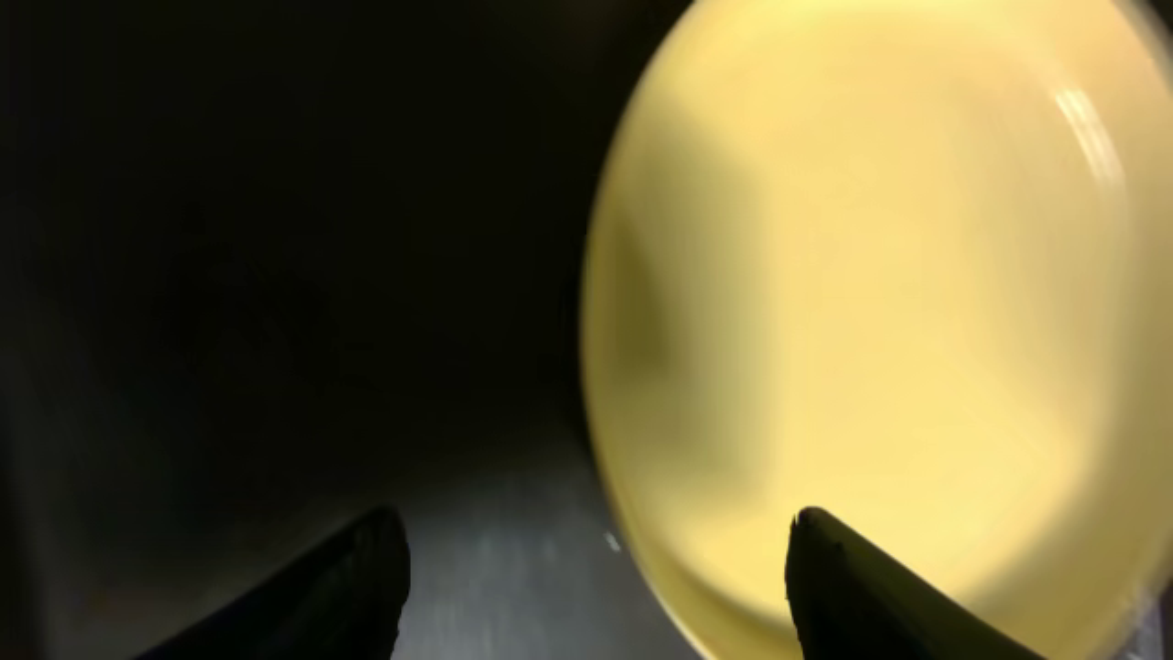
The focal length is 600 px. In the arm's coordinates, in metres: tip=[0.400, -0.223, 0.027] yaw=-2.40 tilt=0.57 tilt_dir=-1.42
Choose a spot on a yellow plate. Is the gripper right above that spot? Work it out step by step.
Yellow plate: pixel (877, 286)
Where the gripper would land: (537, 493)
Gap right in the image ≈ 0.085 m
Gap up in the image ≈ 0.047 m
Image right, in the arm's axes = (cos(yaw), sin(yaw)) = (cos(-2.40), sin(-2.40)) = (-0.737, -0.675)
Image up, in the arm's axes = (-sin(yaw), cos(yaw)) = (0.675, -0.737)
Move = gap right × image right + gap up × image up = 0.085 × (-0.737, -0.675) + 0.047 × (0.675, -0.737) = (-0.031, -0.092) m
Goal = tip + move = (0.400, -0.223) + (-0.031, -0.092) = (0.369, -0.315) m
Distance to move = √((-0.031)² + (-0.092)²) = 0.097 m
Lined up (within 0.02 m)? 0.097 ≥ 0.02, so no
